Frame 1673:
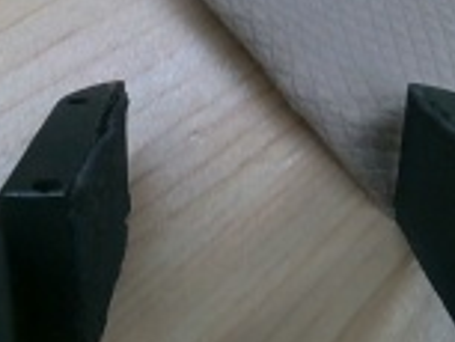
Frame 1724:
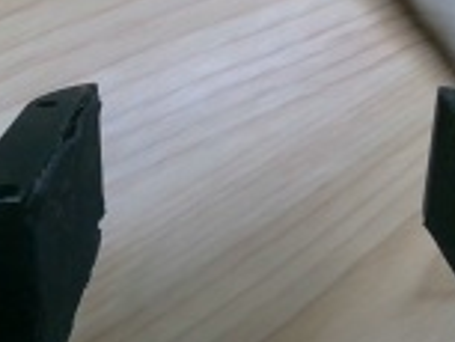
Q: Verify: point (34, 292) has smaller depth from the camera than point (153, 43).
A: Yes.
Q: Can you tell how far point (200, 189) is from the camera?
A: About 13.1 centimetres.
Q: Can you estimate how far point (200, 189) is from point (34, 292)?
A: About 6.3 centimetres.
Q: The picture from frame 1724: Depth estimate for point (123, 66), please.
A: About 13.9 centimetres.
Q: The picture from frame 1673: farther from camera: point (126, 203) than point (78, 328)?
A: Yes.
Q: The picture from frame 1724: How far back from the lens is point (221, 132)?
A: About 13.7 centimetres.
